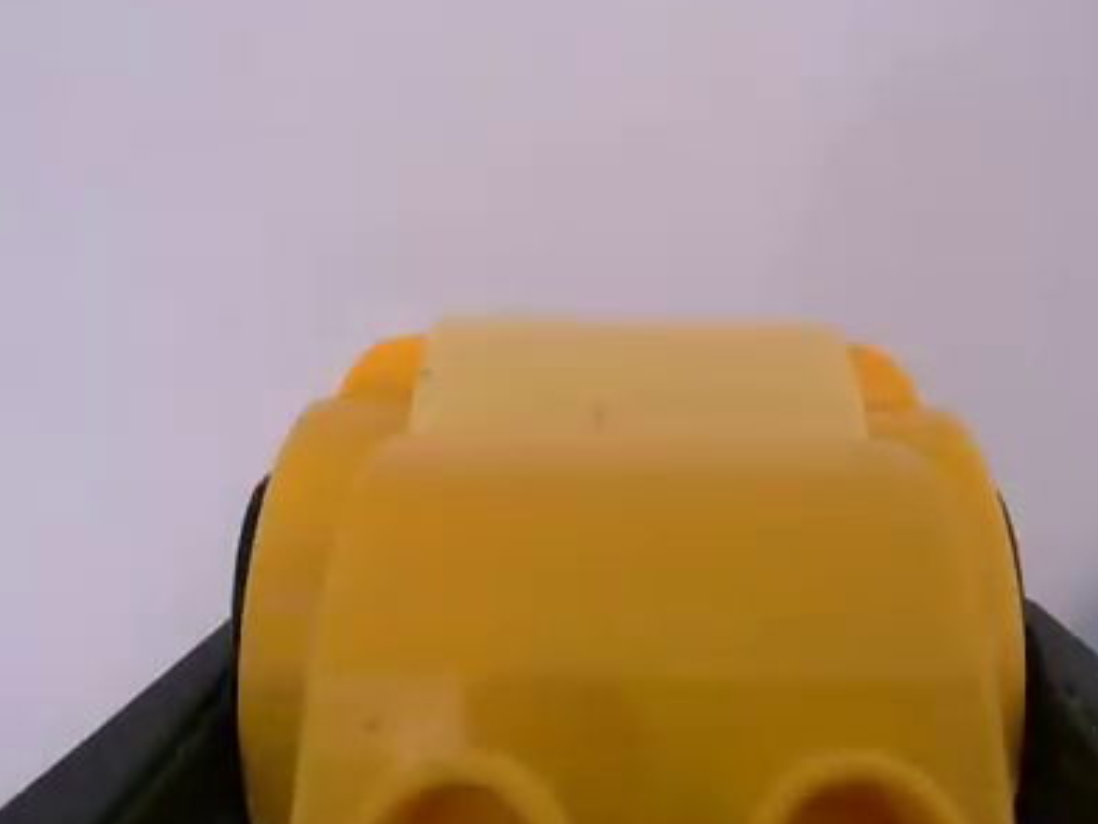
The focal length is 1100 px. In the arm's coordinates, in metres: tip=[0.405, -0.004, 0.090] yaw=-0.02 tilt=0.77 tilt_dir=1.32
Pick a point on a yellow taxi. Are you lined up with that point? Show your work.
Yellow taxi: pixel (640, 618)
Going straight down, the gripper lands at: (633, 670)
Gap right in the image ≈ -0.006 m
Gap up in the image ≈ 0.005 m
Image right, in the arm's axes = (cos(yaw), sin(yaw)) = (cos(-0.02), sin(-0.02)) = (1.000, -0.020)
Image up, in the arm's axes = (-sin(yaw), cos(yaw)) = (0.020, 1.000)
Move = gap right × image right + gap up × image up = -0.006 × (1.000, -0.020) + 0.005 × (0.020, 1.000) = (-0.006, 0.005) m
New position = tip + move = (0.405, -0.004) + (-0.006, 0.005) = (0.399, 0.001) m
Distance to move = √((-0.006)² + 0.005²) = 0.008 m
Lined up (within 0.02 m)? 0.008 < 0.02, so yes
